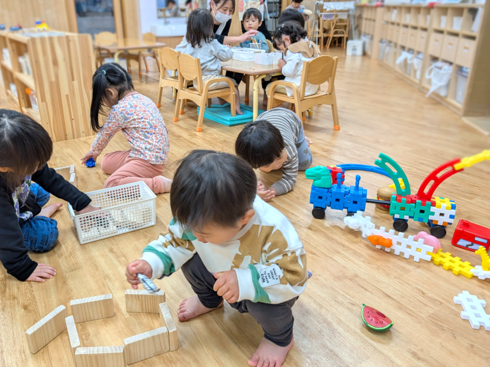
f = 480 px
Camera-to-blue step platform range (meters)? Leave out the unit.
2.38
distance from camera to the wooden block at [101, 359] (meters)? Leave out the unit.
0.94
Would you say the surface at [4, 153] sits under 2 meters away from the camera? (Y/N)
Y
